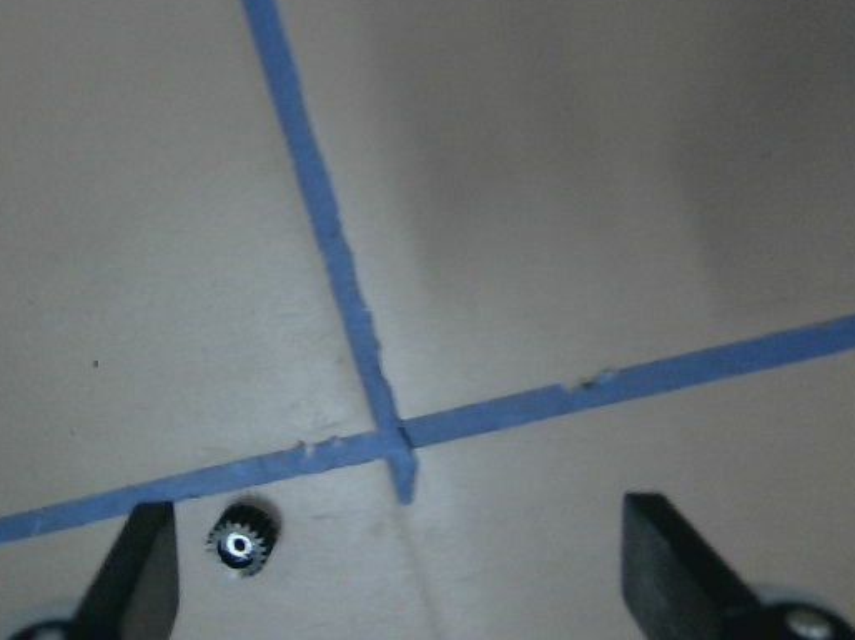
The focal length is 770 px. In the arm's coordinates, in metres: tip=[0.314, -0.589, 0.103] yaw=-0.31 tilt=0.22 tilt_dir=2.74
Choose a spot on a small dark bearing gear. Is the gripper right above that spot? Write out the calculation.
Small dark bearing gear: at (243, 536)
Going straight down, the gripper lands at: (443, 378)
Offset right in the picture ≈ -0.075 m
Offset up in the picture ≈ -0.063 m
Picture right, in the arm's axes = (cos(yaw), sin(yaw)) = (cos(-0.31), sin(-0.31)) = (0.952, -0.305)
Picture up, in the arm's axes = (-sin(yaw), cos(yaw)) = (0.305, 0.952)
Move = offset right · picture right + offset up · picture up = -0.075 · (0.952, -0.305) + (-0.063) · (0.305, 0.952) = (-0.091, -0.037) m
Target = tip + move = (0.314, -0.589) + (-0.091, -0.037) = (0.223, -0.626) m
Length of the move = √((-0.091)² + (-0.037)²) = 0.098 m
Lined up (within 0.02 m)? 0.098 ≥ 0.02, so no
